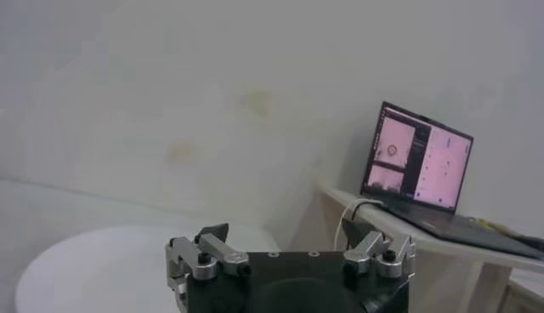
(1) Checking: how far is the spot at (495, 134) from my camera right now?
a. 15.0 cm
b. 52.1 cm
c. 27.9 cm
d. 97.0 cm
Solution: d
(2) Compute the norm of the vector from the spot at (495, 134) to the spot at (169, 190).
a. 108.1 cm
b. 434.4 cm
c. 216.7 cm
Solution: a
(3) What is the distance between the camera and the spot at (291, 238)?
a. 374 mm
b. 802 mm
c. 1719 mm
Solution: b
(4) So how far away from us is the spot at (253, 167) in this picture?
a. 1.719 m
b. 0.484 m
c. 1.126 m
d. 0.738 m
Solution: d
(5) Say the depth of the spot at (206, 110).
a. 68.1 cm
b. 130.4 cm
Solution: a
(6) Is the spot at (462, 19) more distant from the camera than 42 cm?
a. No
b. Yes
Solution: b
